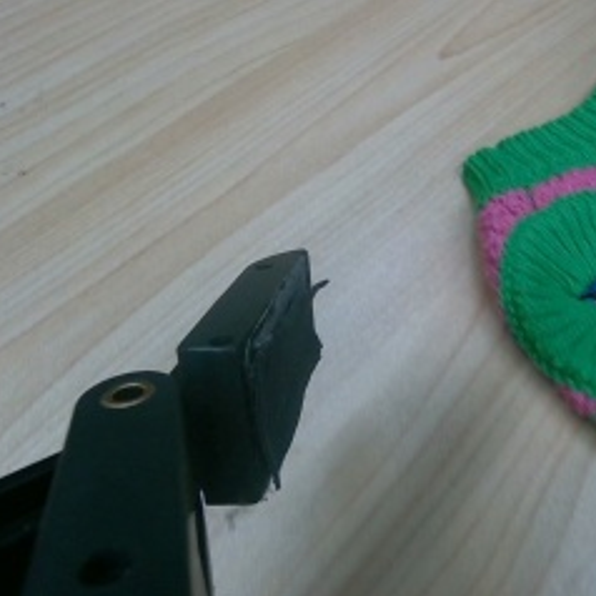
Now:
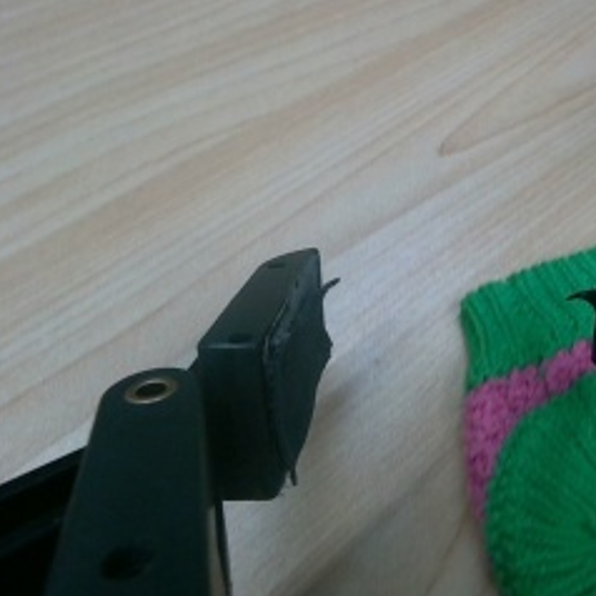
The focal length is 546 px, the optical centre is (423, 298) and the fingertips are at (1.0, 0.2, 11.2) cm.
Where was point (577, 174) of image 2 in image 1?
[550, 65]
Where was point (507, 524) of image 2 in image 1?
[516, 287]
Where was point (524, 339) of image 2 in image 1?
[515, 175]
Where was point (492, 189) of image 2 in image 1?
[484, 80]
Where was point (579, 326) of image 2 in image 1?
[552, 168]
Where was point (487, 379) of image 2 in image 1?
[491, 198]
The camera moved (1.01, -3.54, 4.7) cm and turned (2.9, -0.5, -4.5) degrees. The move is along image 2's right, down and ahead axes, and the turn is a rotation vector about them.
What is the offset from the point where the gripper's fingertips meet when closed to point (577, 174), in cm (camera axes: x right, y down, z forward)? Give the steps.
Match in image 1: (550, 65)
Lens distortion: small
With the camera's turn undone = (550, 65) rotated by (-2.9, 0.5, 4.5) degrees = (569, 107)
Shift in y = 107 - 174 = -67 px
Pixels from centre = 107 - 298 = -191 px
Depth = (focal length * move down - pixels from centre * move ahead) / shift = (546 * (-3.54) - (-191) * 4.7) / (-67) = (-1932.84 - (-897.7)) / (-67) = -1035.14 / (-67) = 15.4 cm
Right of the camera = (x - centre x) * depth / focal length = (577 - 423) * 15.4 / 546 = 4.3 cm
Down from the camera = (y - centre y) * depth / focal length = (174 - 298) * 15.4 / 546 = -3.5 cm
Offset = (right, down, depth) - fingertips = (4.3, -3.5, 15.4) - (1.0, 0.2, 11.2) = (3.3, -3.7, 4.2) cm
Between the fingers? no
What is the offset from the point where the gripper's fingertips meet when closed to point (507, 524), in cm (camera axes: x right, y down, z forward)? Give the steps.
Match in image 1: (516, 287)
Lens distortion: small
With the camera's turn undone = (516, 287) rotated by (-2.9, 0.5, 4.5) degrees = (520, 322)
Shift in y = 322 - 524 = -202 px
Pixels from centre = 322 - 298 = 24 px
Depth = (focal length * move down - pixels from centre * move ahead) / shift = (546 * (-3.54) - 24 * 4.7) / (-202) = (-1932.84 - 112.8) / (-202) = -2045.64 / (-202) = 10.1 cm
Right of the camera = (x - centre x) * depth / focal length = (507 - 423) * 10.1 / 546 = 1.6 cm
Down from the camera = (y - centre y) * depth / focal length = (524 - 298) * 10.1 / 546 = 4.2 cm
Offset = (right, down, depth) - fingertips = (1.6, 4.2, 10.1) - (1.0, 0.2, 11.2) = (0.6, 4.0, -1.1) cm
Between the fingers? no
